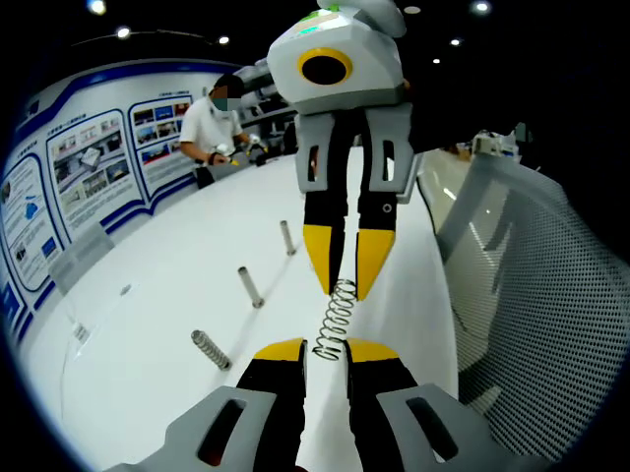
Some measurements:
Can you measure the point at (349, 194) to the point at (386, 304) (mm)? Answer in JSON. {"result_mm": 382}
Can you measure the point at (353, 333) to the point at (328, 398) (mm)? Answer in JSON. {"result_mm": 74}
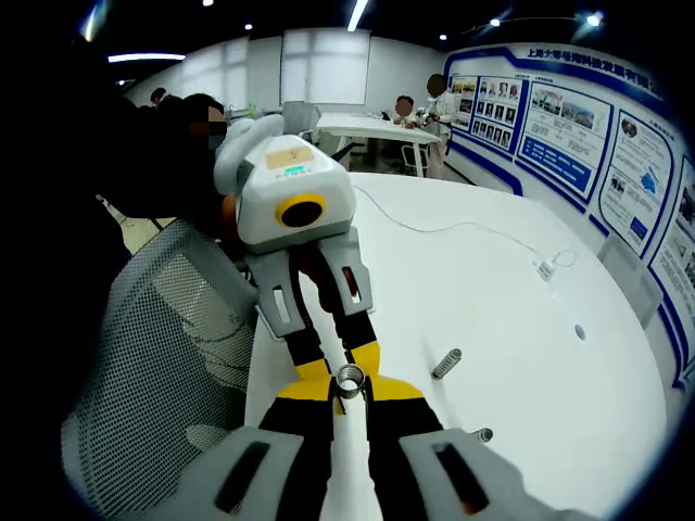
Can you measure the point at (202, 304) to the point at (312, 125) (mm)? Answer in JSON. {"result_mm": 2834}
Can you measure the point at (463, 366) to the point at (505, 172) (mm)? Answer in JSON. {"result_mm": 3066}
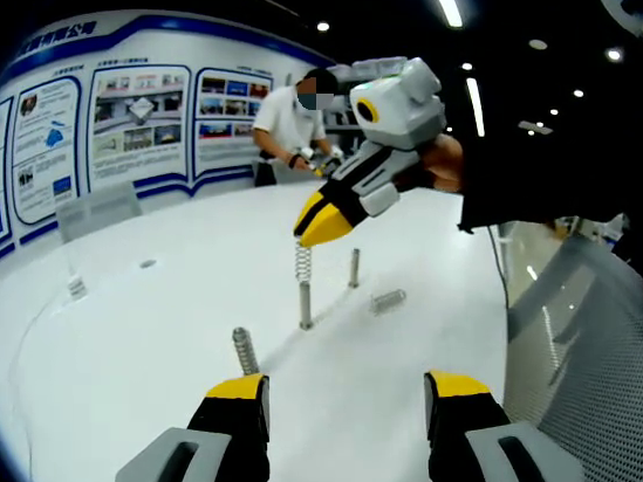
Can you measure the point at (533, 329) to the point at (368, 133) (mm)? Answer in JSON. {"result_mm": 336}
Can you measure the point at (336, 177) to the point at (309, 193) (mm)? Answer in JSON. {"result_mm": 902}
